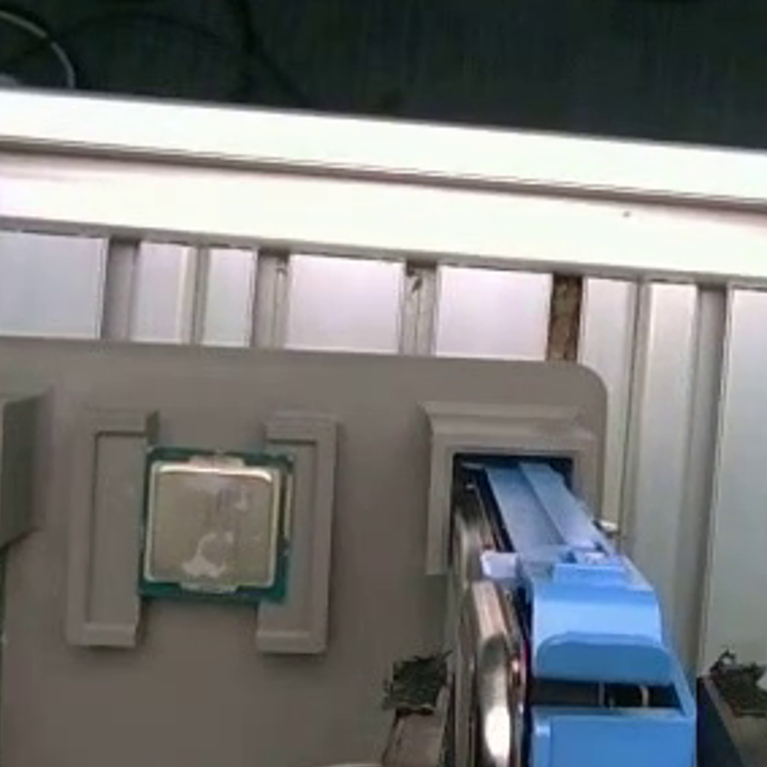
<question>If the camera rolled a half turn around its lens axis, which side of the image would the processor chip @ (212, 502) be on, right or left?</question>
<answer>right</answer>
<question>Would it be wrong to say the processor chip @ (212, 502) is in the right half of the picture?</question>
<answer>yes</answer>
